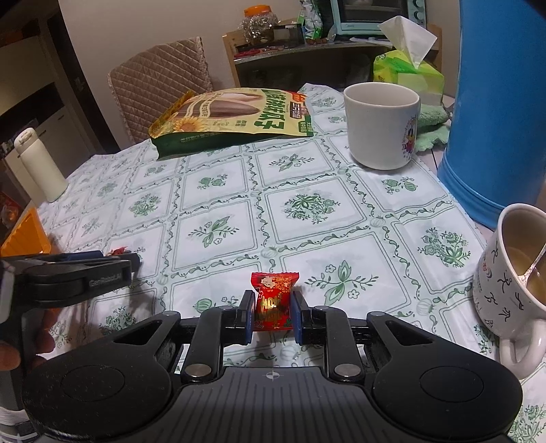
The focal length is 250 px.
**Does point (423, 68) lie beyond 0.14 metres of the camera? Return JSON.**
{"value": true}

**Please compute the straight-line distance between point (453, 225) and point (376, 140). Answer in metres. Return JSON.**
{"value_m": 0.114}

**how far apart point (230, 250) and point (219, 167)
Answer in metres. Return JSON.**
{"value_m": 0.146}

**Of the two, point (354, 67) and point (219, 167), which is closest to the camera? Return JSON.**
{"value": "point (219, 167)"}

